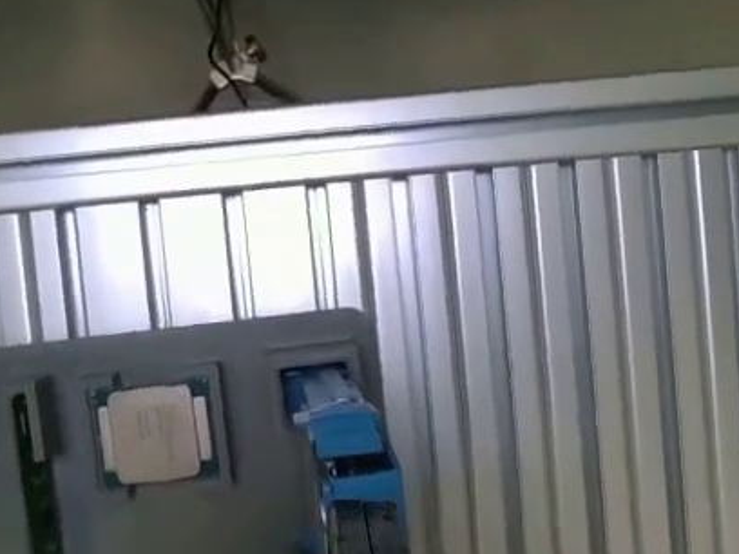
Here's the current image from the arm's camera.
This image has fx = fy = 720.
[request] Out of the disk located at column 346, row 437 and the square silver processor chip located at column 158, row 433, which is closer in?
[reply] the disk
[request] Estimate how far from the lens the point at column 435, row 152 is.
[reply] roughly 0.342 m
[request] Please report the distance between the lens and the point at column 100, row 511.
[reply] roughly 0.317 m
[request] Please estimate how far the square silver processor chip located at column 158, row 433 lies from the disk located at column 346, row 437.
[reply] roughly 0.159 m
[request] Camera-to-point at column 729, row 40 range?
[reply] roughly 1.239 m
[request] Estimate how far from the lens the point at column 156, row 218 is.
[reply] roughly 0.329 m
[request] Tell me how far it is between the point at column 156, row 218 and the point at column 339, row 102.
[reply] roughly 0.102 m
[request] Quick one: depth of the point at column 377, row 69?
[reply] roughly 1.171 m
